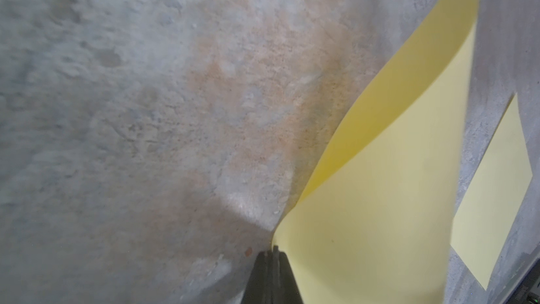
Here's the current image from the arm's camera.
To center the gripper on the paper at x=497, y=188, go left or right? right
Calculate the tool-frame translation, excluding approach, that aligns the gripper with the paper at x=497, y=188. 21.4 cm to the right; 5.1 cm down
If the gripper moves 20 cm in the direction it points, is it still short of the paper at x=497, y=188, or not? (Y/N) N
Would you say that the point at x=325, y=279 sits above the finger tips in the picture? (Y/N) N
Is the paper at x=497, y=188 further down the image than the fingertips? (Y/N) N
